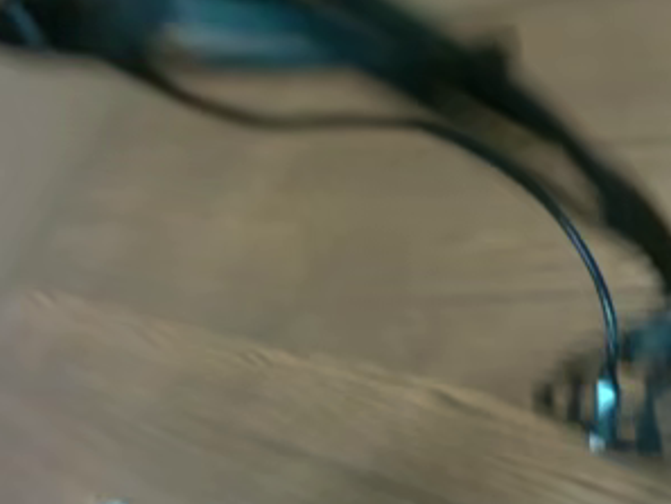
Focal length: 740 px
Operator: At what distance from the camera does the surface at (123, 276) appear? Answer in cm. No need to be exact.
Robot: 85 centimeters
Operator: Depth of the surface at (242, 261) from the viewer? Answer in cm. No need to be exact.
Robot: 73 centimeters
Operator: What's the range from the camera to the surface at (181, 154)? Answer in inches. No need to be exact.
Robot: 36 inches
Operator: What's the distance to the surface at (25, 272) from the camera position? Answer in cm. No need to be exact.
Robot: 100 centimeters
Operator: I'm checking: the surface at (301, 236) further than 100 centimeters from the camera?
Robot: No
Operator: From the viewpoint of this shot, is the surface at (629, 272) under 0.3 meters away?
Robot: No
